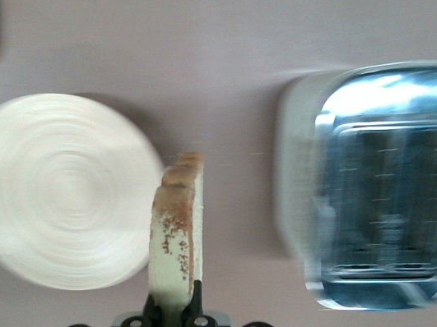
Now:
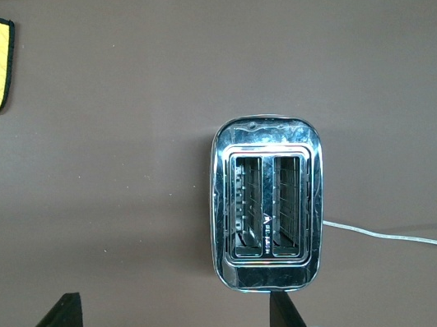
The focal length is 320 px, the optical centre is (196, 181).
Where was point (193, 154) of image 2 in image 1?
[258, 109]
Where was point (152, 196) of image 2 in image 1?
[203, 168]
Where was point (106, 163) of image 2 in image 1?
[141, 125]
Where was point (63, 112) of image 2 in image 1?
[76, 56]
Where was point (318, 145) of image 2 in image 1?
out of view
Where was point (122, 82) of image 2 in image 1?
[155, 8]
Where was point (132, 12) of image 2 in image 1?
out of view
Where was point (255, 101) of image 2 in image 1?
[349, 30]
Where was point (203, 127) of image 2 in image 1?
[272, 72]
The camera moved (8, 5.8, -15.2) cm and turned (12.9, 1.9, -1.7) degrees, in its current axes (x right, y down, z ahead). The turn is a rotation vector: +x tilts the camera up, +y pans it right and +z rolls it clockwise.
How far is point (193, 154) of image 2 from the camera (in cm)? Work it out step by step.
In image 1: (258, 109)
Lens distortion: small
Without the rotation = (258, 109) rotated by (-12.9, -1.9, 1.7) degrees = (247, 184)
Shift in x = 247 - 193 = 54 px
Pixels from centre = 247 - 196 = 51 px
Depth = (focal length * move right - pixels from centre * move ahead) / shift = (320 * 8 - 51 * (-15.2)) / 54 = (2560 - (-775.2)) / 54 = 3335.2 / 54 = 61.8 cm
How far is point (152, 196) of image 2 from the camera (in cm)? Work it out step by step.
In image 1: (203, 168)
Lens distortion: small
Without the rotation = (203, 168) rotated by (-12.9, -1.9, 1.7) degrees = (192, 241)
Shift in y = 241 - 196 = 45 px
Pixels from centre = 241 - 181 = 60 px
Depth = (focal length * move down - pixels from centre * move ahead) / shift = (320 * 5.8 - 60 * (-15.2)) / 45 = (1856 - (-912)) / 45 = 2768 / 45 = 61.5 cm
